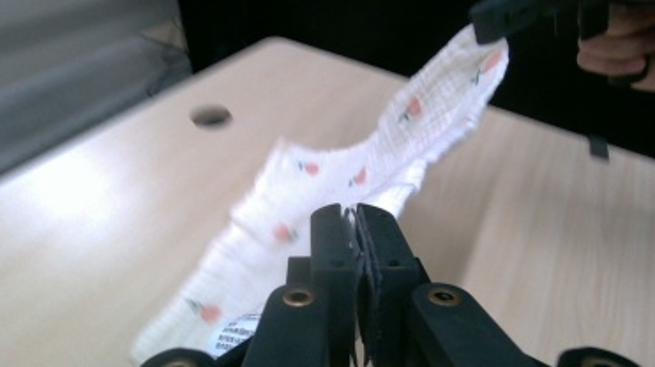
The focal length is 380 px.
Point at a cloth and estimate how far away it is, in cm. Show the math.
Pixel: (198, 320)
Edges: (135, 344), (504, 42)
Size in pixels = sqrt((504 - 135)^2 + (344 - 42)^2) = 477 px
Actual size: about 32.9 cm
Distance from the camera = focal length * actual size / size in pixels = 380 * 32.9 / 477 = 26.2 cm
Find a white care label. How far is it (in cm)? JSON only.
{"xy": [219, 339], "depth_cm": 27.5}
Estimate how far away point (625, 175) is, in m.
0.441
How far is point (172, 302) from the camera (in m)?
0.297
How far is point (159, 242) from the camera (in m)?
0.338
